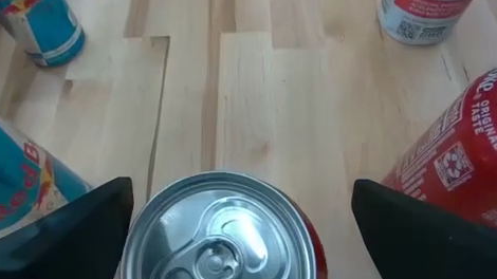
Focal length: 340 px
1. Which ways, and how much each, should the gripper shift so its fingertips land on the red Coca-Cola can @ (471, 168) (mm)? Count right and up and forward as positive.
(79, 4, 10)
